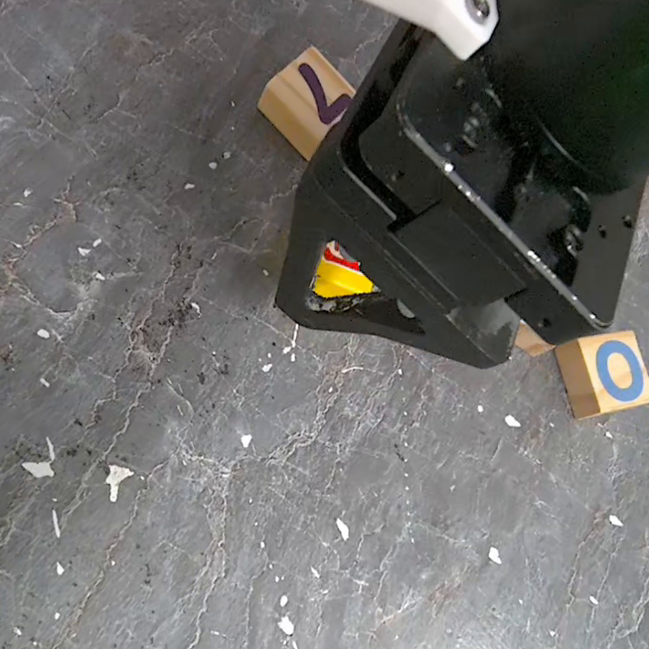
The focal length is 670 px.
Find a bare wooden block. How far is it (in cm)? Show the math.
Pixel: (306, 96)
Opposite edges: (279, 129), (337, 71)
Apparent size = √((337 - 279)² + (129 - 71)²) = 82 px
Actual size ≈ 3.3 cm
Distance = focal length × actual size / apparent size = 670 × 3.3 / 82 = 27.0 cm
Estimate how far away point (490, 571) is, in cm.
24.9
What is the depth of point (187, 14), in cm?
27.2
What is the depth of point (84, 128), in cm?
24.6
